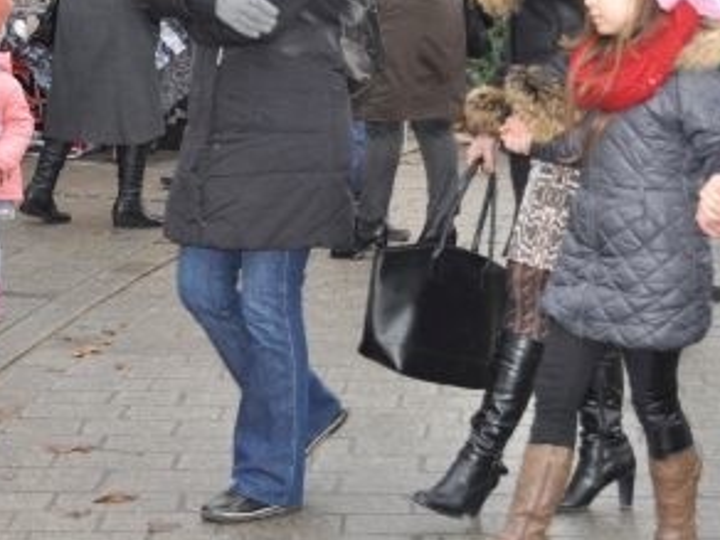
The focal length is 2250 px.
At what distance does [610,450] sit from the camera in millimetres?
5955

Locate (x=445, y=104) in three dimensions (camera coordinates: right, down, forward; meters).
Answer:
(0.36, -0.71, 9.72)

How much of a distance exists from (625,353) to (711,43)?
74 centimetres

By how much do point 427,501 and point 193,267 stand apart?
0.82 meters

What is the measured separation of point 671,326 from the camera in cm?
500

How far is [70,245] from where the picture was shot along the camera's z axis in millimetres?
9723

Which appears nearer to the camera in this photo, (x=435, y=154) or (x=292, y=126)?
(x=292, y=126)

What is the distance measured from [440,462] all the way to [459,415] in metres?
0.54

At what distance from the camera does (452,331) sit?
5701 millimetres

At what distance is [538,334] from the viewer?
5.49 m

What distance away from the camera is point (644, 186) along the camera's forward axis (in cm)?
497

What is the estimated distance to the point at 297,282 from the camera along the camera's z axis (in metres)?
5.56

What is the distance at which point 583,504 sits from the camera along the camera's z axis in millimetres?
5968

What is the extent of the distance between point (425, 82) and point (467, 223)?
158 centimetres

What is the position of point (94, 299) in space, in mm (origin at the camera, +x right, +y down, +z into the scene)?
(-1007, 115, 8527)

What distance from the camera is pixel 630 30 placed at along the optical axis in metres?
4.99

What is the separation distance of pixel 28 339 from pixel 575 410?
311 centimetres

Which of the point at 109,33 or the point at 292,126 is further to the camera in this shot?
the point at 109,33

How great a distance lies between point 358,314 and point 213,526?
282 cm

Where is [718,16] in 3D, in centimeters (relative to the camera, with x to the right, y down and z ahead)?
(80, -57, 510)
